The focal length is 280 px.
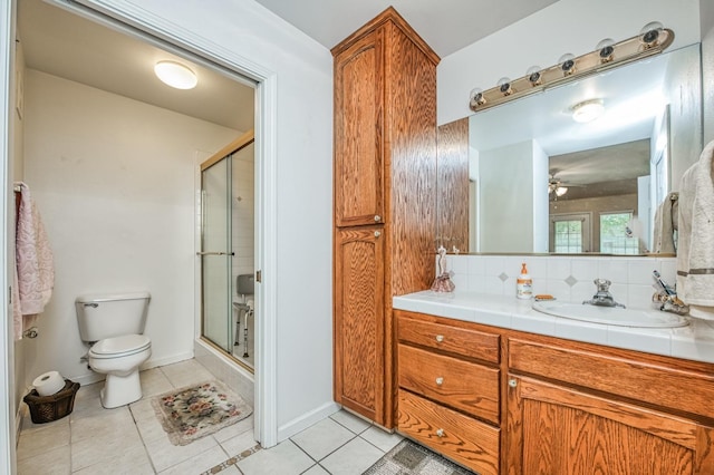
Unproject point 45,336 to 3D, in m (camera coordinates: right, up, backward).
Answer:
(-2.30, -0.73, -2.10)

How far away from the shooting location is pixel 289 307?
1.64m

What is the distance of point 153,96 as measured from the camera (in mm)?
2467

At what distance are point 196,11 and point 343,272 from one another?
1519 millimetres

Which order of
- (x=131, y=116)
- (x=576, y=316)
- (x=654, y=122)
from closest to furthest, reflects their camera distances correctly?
(x=576, y=316)
(x=654, y=122)
(x=131, y=116)

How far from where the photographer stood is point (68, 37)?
1.76 metres

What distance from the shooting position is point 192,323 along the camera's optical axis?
2.81m

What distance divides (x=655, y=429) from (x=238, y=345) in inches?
97.5

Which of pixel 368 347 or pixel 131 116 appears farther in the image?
pixel 131 116

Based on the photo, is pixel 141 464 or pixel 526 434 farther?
pixel 141 464

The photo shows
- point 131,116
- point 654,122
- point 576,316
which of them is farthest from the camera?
point 131,116

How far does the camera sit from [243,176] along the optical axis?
2541 mm

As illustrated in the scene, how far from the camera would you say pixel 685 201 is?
3.13 ft

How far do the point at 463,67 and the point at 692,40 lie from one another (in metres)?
1.02

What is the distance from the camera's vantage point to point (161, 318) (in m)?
2.64

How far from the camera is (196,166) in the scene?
9.36 feet

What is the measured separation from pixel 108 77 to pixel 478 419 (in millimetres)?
3315

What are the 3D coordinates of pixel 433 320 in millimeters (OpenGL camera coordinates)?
(384, -417, -1429)

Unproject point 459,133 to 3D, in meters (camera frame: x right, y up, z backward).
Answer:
(0.68, 0.70, -1.91)

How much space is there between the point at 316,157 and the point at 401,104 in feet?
1.97

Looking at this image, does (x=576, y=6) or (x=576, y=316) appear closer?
(x=576, y=316)

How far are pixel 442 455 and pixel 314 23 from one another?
247 cm

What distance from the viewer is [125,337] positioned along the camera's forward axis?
2178mm
